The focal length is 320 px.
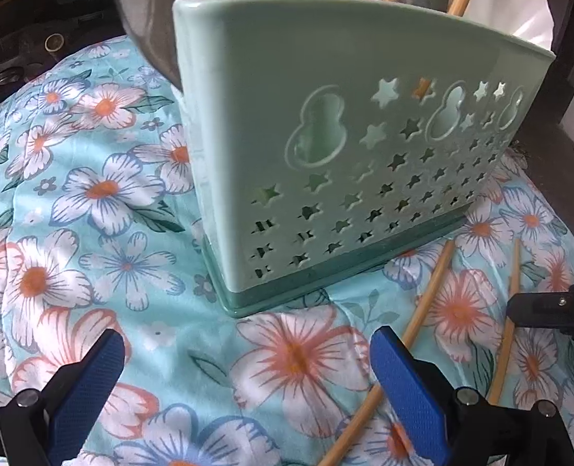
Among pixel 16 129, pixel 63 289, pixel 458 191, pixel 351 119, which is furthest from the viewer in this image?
pixel 16 129

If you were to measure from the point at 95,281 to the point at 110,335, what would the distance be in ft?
0.20

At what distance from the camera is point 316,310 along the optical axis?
156 mm

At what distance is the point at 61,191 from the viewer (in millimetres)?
171

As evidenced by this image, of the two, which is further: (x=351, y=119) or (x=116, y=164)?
(x=116, y=164)

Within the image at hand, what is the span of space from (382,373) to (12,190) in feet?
0.85

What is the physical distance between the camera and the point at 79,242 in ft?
0.50

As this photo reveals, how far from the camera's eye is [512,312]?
166mm

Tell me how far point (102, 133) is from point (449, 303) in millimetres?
270

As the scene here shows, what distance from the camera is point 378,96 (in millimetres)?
87

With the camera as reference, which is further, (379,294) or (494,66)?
(379,294)

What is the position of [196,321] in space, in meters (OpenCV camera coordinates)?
(-0.043, 0.043, 0.146)

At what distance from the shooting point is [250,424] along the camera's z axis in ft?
0.40

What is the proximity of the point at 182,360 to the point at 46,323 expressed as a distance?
0.243ft

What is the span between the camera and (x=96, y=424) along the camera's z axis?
0.11 meters

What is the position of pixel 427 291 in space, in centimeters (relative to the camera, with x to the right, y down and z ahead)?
(8.2, 3.3, 17.2)

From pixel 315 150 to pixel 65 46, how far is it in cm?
42.5

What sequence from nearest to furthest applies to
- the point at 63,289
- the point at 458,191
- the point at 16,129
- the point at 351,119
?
the point at 351,119 < the point at 63,289 < the point at 458,191 < the point at 16,129

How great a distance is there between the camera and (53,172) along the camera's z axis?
181 millimetres

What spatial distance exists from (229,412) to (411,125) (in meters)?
0.14

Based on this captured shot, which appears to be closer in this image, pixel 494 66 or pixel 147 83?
pixel 494 66

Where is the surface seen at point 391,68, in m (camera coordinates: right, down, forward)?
(0.031, -0.046, 0.079)

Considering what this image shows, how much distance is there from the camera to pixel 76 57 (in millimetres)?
271
